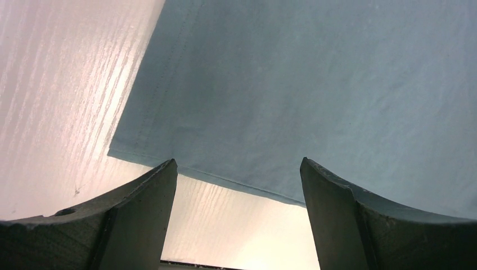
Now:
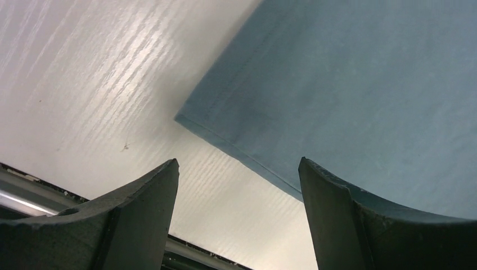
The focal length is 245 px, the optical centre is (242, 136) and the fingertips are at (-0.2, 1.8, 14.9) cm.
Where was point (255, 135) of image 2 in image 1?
[188, 148]
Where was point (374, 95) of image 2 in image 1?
[286, 83]
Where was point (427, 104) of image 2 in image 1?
[339, 77]
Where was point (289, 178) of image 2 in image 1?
[235, 177]
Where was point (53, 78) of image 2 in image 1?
out of view
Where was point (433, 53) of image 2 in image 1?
[326, 34]
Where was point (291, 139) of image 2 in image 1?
[223, 142]
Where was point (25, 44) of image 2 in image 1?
out of view
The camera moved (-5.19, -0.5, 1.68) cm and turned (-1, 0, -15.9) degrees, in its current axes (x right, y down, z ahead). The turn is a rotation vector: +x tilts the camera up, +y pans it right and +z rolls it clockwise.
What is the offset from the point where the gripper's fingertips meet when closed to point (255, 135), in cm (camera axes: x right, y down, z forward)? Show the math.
Same point in image 1: (188, 148)
Lens distortion: small
Corrected for the turn = (188, 148) rotated by (1, 0, 15.9) degrees = (187, 129)
Parallax in x = 187 - 255 = -68 px
Pixels from centre = 187 - 242 = -55 px
Depth = (focal length · move right - pixels from centre · move ahead) / parallax = (245 · (-5.19) - (-55) · 1.68) / (-68) = (-1271.55 - (-92.4)) / (-68) = -1179.15 / (-68) = 17.3 cm
Right of the camera = (x - centre x) · depth / focal length = (255 - 242) · 17.3 / 245 = 0.9 cm
Down from the camera = (y - centre y) · depth / focal length = (135 - 136) · 17.3 / 245 = -0.1 cm
Offset = (right, down, depth) - fingertips = (0.9, -0.1, 17.3) - (-0.2, 1.8, 14.9) = (1.1, -1.9, 2.4) cm
Between the fingers? no
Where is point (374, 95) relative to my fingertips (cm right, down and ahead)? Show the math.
Same point in image 1: (286, 83)
Lens distortion: small
Corrected for the turn = (286, 83) rotated by (1, 0, 15.9) degrees = (300, 93)
Parallax in x = 300 - 374 = -74 px
Pixels from centre = 300 - 242 = 58 px
Depth = (focal length · move right - pixels from centre · move ahead) / parallax = (245 · (-5.19) - 58 · 1.68) / (-74) = (-1271.55 - 97.44) / (-74) = -1368.99 / (-74) = 18.5 cm
Right of the camera = (x - centre x) · depth / focal length = (374 - 242) · 18.5 / 245 = 10.0 cm
Down from the camera = (y - centre y) · depth / focal length = (95 - 136) · 18.5 / 245 = -3.1 cm
Offset = (right, down, depth) - fingertips = (10.0, -3.1, 18.5) - (-0.2, 1.8, 14.9) = (10.2, -4.9, 3.6) cm
Between the fingers? no
